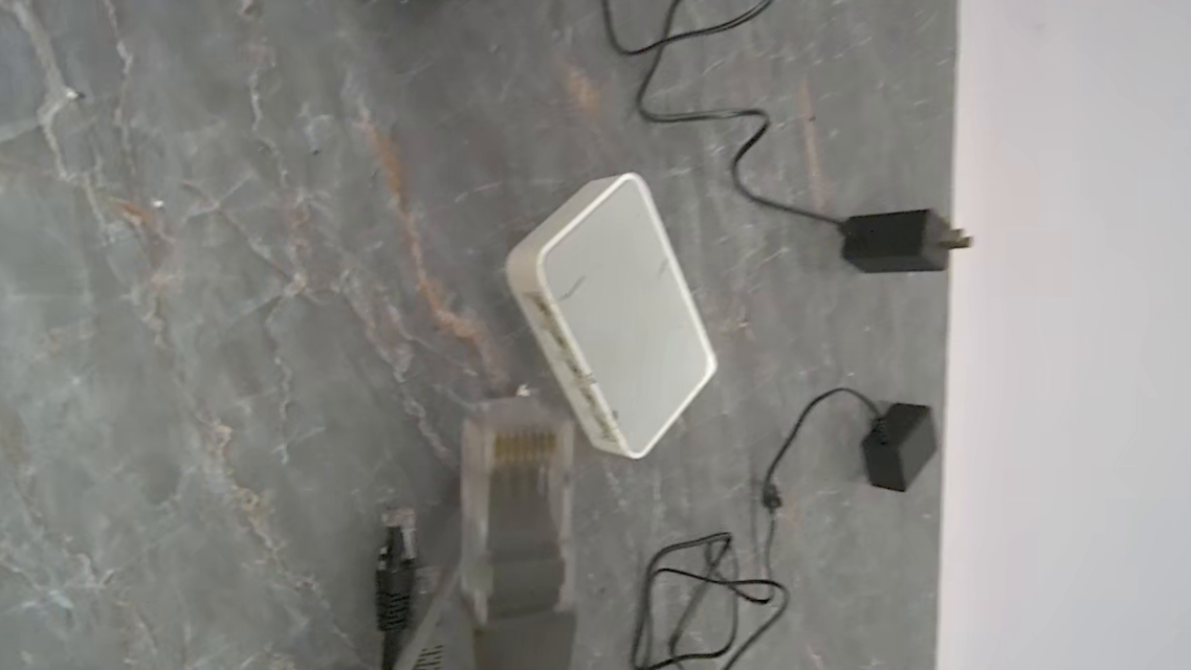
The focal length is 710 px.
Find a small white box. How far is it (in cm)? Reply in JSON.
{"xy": [596, 276], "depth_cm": 29.4}
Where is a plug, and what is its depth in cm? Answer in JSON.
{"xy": [903, 242], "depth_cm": 41.2}
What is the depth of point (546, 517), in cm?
8.0
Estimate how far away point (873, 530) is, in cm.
49.9
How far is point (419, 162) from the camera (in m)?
0.266
